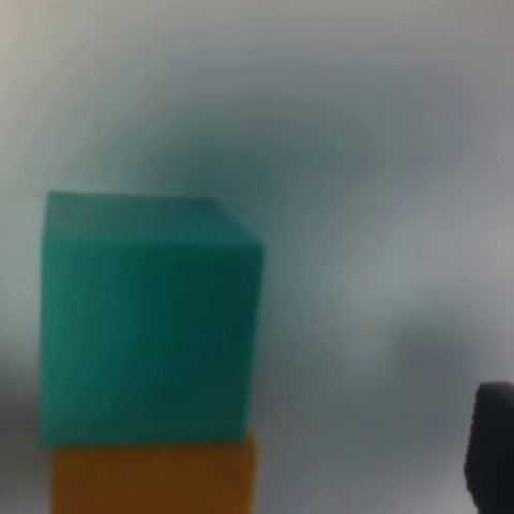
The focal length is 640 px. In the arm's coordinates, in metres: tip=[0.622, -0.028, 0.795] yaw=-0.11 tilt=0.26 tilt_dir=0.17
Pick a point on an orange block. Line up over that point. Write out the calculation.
Orange block: pixel (203, 479)
Going straight down, the gripper lands at: (194, 426)
Offset right in the picture ≈ 0.001 m
Offset up in the picture ≈ -0.012 m
Picture right, in the arm's axes = (cos(yaw), sin(yaw)) = (cos(-0.11), sin(-0.11)) = (0.994, -0.110)
Picture up, in the arm's axes = (-sin(yaw), cos(yaw)) = (0.110, 0.994)
Move = offset right × picture right + offset up × picture up = 0.001 × (0.994, -0.110) + (-0.012) × (0.110, 0.994) = (0.000, -0.012) m
New position = tip + move = (0.622, -0.028) + (0.000, -0.012) = (0.622, -0.040) m
Distance to move = √(0.000² + (-0.012)²) = 0.012 m
Already lined up (within 0.02 m)? 0.012 < 0.02, so yes
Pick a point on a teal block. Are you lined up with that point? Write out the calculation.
Teal block: pixel (153, 278)
Going straight down, the gripper lands at: (194, 426)
Offset right in the picture ≈ -0.007 m
Offset up in the picture ≈ 0.028 m
Picture right, in the arm's axes = (cos(yaw), sin(yaw)) = (cos(-0.11), sin(-0.11)) = (0.994, -0.110)
Picture up, in the arm's axes = (-sin(yaw), cos(yaw)) = (0.110, 0.994)
Move = offset right × picture right + offset up × picture up = -0.007 × (0.994, -0.110) + 0.028 × (0.110, 0.994) = (-0.004, 0.029) m
New position = tip + move = (0.622, -0.028) + (-0.004, 0.029) = (0.618, 0.001) m
Distance to move = √((-0.004)² + 0.029²) = 0.029 m
Lined up (within 0.02 m)? 0.029 ≥ 0.02, so no
